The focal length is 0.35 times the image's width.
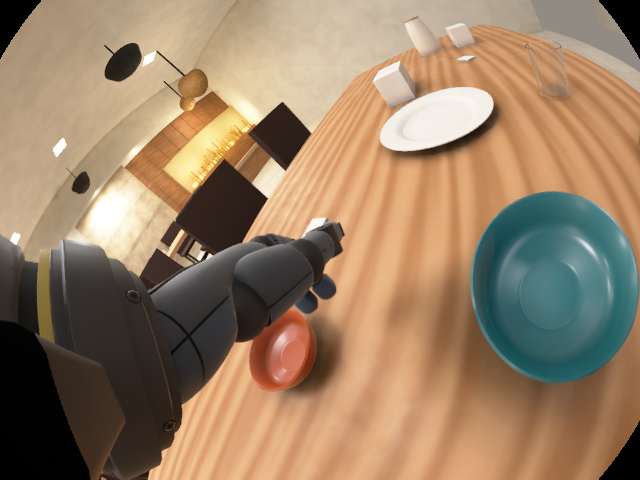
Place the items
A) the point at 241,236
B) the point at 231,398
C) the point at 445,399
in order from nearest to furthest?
the point at 445,399, the point at 231,398, the point at 241,236

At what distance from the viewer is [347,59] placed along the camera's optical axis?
3.401 m

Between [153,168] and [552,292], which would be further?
[153,168]

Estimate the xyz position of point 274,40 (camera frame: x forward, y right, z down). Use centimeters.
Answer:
(332.7, -97.9, -429.1)

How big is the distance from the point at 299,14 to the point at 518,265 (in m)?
5.165

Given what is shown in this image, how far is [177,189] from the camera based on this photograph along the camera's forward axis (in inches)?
162.35

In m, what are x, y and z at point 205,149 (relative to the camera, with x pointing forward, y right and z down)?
(4.615, -2.802, -2.215)

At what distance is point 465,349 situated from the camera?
0.440 ft

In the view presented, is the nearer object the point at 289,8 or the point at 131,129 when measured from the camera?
the point at 289,8

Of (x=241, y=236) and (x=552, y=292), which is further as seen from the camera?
(x=241, y=236)

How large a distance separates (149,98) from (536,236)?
21.432 feet

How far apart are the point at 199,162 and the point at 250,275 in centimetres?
544.1

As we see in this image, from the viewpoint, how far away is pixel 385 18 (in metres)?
2.410

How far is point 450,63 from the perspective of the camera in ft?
1.539

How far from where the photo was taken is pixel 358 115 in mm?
630

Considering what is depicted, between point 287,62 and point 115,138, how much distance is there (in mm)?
4199

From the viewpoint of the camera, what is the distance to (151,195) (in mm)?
3669

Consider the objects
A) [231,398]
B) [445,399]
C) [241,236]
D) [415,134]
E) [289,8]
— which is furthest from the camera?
[289,8]

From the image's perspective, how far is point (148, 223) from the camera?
3599mm

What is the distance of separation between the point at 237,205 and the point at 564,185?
117.0cm

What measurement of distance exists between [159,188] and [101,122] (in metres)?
2.055

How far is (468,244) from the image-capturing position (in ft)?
0.605

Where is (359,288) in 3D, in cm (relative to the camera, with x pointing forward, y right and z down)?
(24.6, 4.5, 5.5)
